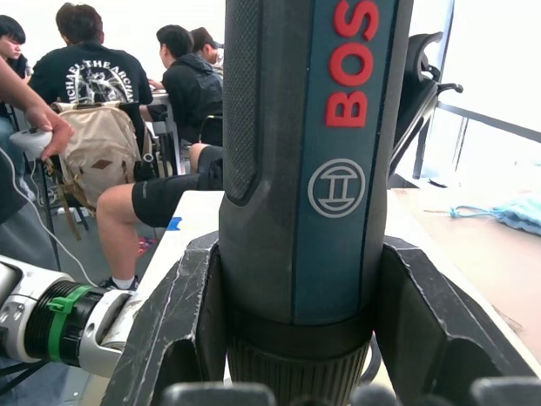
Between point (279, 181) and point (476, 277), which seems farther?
point (476, 277)

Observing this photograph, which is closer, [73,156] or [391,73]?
[391,73]

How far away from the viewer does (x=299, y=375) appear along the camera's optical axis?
7.6 cm

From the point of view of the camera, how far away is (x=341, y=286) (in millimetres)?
70

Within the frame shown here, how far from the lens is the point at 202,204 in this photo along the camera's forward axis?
0.599m

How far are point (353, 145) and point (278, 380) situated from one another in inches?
2.16

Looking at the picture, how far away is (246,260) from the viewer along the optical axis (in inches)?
2.78

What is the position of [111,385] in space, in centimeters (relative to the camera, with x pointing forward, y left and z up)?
(5.3, 2.4, -2.8)

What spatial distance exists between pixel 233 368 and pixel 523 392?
0.206 feet

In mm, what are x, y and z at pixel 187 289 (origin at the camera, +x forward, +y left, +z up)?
(65, 15, -16)

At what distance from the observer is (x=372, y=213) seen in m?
0.067

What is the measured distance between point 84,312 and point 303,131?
0.232m

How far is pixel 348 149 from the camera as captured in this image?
0.061 meters

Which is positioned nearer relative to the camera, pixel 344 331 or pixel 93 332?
pixel 344 331

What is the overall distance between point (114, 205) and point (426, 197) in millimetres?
1000

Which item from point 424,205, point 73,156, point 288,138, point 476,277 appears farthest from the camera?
point 73,156

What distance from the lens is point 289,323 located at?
72mm

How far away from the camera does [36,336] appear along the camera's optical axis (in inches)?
8.87

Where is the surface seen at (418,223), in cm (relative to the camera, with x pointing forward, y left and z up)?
(53.6, -23.4, -3.2)

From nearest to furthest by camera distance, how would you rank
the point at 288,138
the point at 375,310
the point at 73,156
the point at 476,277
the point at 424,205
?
the point at 288,138, the point at 375,310, the point at 476,277, the point at 424,205, the point at 73,156

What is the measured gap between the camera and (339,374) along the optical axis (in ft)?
0.256

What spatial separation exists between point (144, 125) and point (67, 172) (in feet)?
1.105

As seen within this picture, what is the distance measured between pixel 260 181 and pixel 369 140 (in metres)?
0.021
